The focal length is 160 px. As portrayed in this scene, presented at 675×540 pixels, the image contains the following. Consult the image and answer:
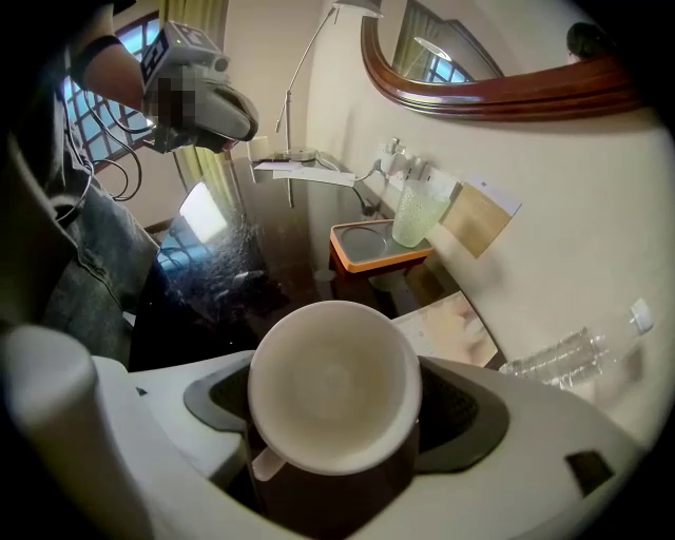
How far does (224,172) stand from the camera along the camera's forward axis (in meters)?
0.455

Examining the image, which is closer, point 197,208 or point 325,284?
point 325,284

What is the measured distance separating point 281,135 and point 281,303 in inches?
54.06

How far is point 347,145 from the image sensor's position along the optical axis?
540mm

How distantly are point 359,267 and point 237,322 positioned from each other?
0.181 meters

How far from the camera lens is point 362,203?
1.300ft

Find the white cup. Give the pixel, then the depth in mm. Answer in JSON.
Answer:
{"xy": [335, 385], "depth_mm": 95}

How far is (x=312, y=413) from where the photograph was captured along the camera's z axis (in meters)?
0.082

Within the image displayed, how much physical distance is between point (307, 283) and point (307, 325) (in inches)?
5.11

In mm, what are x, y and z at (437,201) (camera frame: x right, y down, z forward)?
(140, -104, 198)

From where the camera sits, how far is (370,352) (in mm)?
96

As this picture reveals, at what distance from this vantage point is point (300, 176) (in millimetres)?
455

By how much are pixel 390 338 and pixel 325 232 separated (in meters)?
0.243

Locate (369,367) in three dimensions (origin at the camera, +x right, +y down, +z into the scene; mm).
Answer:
(19, 62, 95)

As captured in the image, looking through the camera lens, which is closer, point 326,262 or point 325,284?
point 325,284

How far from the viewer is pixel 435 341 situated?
17.5 cm

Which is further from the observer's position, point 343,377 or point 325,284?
point 325,284

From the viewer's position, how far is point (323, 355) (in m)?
0.097
